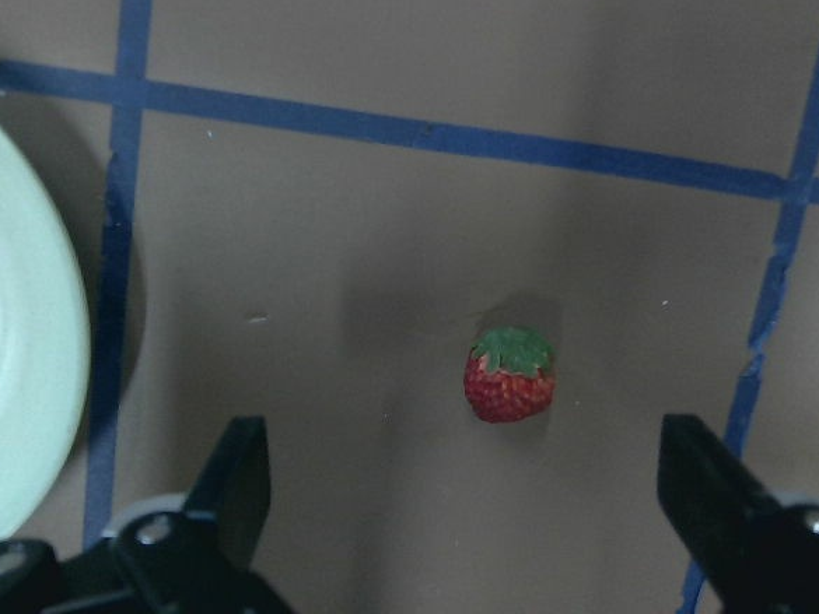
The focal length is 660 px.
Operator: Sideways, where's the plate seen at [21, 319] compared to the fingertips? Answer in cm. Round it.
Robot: Left: 14 cm.
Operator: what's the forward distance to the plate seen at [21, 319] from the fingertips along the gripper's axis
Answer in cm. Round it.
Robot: 6 cm.
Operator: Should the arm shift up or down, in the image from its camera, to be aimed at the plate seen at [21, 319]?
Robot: Up.
